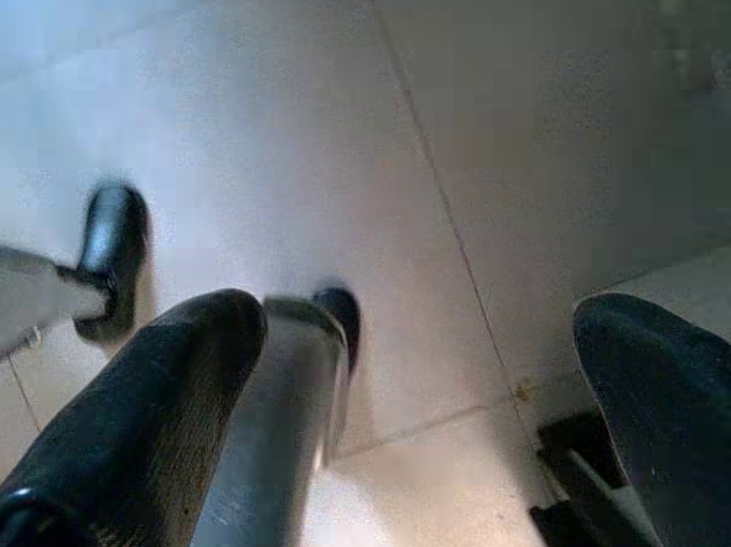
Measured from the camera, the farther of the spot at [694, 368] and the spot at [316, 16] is the spot at [316, 16].
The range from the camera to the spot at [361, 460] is 62.7cm.
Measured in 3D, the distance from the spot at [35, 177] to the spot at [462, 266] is 49.2cm.
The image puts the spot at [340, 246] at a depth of 57.9cm.
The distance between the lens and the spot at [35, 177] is 56.1cm.
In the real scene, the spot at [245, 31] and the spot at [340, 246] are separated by 25.4cm, point to point.
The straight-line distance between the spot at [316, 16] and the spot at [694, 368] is 55.2cm.
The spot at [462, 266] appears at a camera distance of 58.6cm.
